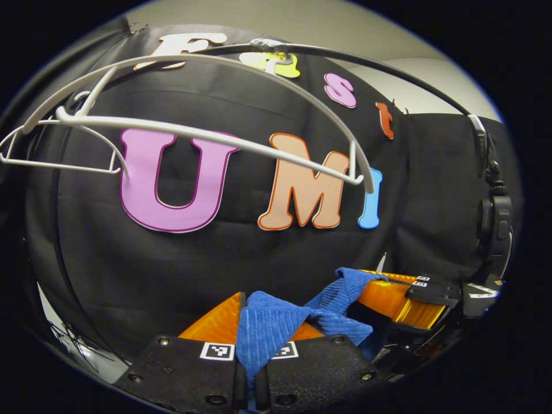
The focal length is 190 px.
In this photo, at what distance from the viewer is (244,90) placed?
17.28 inches

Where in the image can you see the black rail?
(381,66)

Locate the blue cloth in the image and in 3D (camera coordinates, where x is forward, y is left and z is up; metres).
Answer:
(278, 330), at (0.078, -0.004, -0.075)

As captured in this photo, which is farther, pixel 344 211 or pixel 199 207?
pixel 344 211

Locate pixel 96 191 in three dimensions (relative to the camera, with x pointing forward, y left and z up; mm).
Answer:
(296, 446, 48)

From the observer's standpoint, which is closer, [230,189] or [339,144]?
[230,189]

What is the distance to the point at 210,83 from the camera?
39.2cm

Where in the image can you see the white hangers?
(203, 123)

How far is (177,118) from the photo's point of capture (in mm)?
371

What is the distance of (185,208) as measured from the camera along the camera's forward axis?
412 mm

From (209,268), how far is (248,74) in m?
0.686

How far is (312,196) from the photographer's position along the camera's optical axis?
566 millimetres

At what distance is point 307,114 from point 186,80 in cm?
40.3

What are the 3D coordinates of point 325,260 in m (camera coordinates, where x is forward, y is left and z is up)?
(0.642, -0.188, -0.221)

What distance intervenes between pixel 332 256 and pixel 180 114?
2.380 feet

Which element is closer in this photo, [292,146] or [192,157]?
[192,157]

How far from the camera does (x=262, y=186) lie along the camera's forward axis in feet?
1.618

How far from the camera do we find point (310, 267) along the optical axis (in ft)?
2.011

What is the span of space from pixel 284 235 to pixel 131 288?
499mm

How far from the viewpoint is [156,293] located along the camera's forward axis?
388 millimetres
